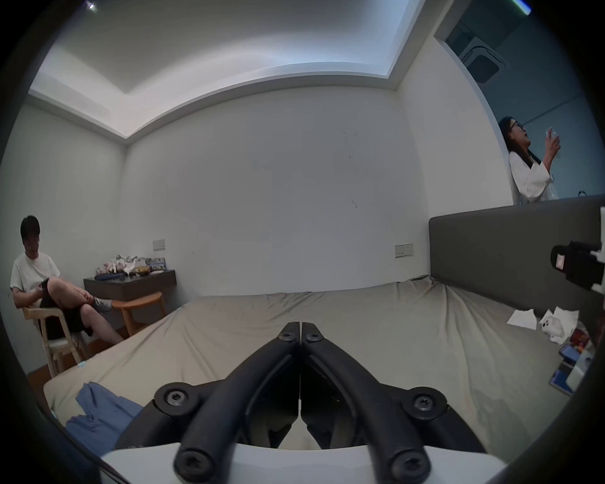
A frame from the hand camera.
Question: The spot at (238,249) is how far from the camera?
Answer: It's about 54.2 inches away.

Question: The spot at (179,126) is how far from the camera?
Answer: It's about 53.8 inches away.

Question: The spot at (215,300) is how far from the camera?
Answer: It's about 50.1 inches away.

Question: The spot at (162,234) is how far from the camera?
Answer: It's about 55.1 inches away.

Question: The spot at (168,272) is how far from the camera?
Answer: It's about 52.2 inches away.

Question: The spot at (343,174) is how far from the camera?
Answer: It's about 52.7 inches away.

